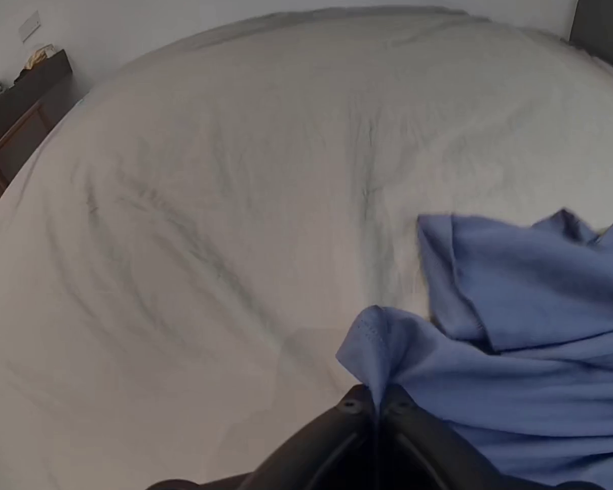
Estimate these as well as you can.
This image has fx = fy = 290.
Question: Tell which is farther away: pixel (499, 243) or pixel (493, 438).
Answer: Pixel (499, 243)

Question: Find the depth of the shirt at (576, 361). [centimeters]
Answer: 10.8 centimetres

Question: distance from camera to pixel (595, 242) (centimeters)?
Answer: 14.5 centimetres

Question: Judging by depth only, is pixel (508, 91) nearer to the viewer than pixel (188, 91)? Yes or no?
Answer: Yes

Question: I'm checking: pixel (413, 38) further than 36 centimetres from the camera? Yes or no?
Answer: Yes

